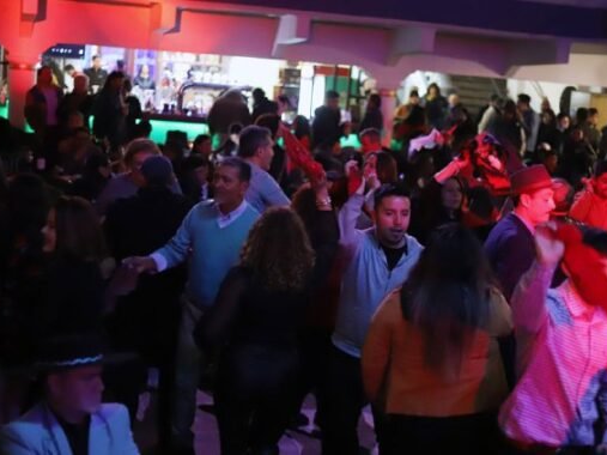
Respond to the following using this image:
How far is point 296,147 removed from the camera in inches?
321

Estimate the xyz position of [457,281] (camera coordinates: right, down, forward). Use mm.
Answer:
(620, 219, 4818)

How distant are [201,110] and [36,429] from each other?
1449cm

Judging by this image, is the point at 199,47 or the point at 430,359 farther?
the point at 199,47

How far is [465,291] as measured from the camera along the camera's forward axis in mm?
4805

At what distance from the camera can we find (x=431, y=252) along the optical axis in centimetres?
488

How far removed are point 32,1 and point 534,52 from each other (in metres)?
7.65

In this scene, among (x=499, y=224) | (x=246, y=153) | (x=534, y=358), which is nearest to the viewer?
(x=534, y=358)

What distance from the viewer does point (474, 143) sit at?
1003 cm

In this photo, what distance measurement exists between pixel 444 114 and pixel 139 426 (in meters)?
13.4

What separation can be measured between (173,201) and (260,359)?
1373 millimetres

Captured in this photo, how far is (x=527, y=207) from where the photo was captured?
21.2 feet

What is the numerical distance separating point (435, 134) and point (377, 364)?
8708 mm

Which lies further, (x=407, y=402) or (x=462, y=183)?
(x=462, y=183)

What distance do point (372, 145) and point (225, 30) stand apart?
7.04m

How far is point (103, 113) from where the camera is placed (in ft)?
46.5

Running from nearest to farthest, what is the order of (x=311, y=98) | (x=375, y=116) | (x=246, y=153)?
(x=246, y=153) < (x=375, y=116) < (x=311, y=98)

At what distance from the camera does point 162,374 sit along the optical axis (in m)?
6.79

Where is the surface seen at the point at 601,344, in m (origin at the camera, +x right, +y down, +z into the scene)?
(1.12, 0.44, 4.50)

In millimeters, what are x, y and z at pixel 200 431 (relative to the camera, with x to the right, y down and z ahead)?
(-643, 1276, 7569)

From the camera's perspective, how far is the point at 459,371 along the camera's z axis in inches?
190

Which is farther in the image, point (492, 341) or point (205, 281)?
point (205, 281)

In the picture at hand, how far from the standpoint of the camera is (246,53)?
18.3 m
